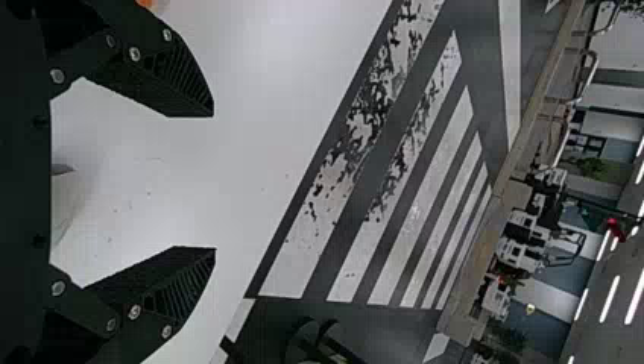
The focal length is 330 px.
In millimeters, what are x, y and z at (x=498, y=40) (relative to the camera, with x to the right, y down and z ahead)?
(1822, -1494, 3473)

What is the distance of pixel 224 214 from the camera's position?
0.408 metres

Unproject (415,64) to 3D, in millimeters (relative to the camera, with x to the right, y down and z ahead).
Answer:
(599, -791, 2235)

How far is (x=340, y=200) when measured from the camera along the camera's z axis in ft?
6.678

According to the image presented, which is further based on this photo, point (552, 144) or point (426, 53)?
point (552, 144)

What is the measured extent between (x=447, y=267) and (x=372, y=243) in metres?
2.804

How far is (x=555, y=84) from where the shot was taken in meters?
6.347

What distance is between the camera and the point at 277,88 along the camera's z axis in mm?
412

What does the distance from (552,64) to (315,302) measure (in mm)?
6270

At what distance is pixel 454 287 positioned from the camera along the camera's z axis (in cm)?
581.3

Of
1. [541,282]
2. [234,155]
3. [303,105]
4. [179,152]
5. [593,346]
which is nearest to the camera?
[179,152]

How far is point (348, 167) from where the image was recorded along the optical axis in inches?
78.33

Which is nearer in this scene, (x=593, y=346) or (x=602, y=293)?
(x=593, y=346)

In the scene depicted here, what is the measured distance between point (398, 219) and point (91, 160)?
270.3 cm

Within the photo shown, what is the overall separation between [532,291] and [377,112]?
1268.2 centimetres

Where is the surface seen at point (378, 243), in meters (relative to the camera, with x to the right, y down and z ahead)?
(0.421, 0.512, 2.685)

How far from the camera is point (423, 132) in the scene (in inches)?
105.55

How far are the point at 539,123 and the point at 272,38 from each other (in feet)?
24.157

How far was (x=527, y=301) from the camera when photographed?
11638 mm

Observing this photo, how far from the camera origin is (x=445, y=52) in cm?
254.2

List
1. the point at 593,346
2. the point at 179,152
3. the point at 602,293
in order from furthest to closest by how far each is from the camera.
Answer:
the point at 602,293, the point at 593,346, the point at 179,152

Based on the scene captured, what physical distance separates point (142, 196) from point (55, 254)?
8.1 cm

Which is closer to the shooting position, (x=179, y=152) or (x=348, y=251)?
(x=179, y=152)
